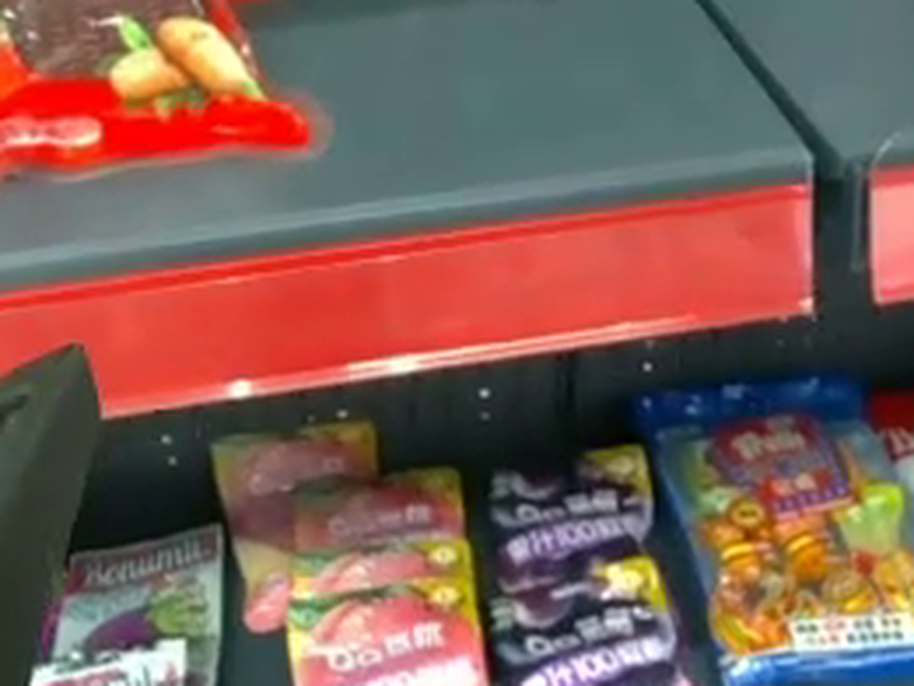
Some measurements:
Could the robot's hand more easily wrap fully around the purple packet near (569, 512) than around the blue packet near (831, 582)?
yes
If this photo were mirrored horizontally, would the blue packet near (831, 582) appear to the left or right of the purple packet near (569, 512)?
left
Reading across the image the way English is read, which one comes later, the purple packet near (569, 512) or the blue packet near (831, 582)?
the blue packet
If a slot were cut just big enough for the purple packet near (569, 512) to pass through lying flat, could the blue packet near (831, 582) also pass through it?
no
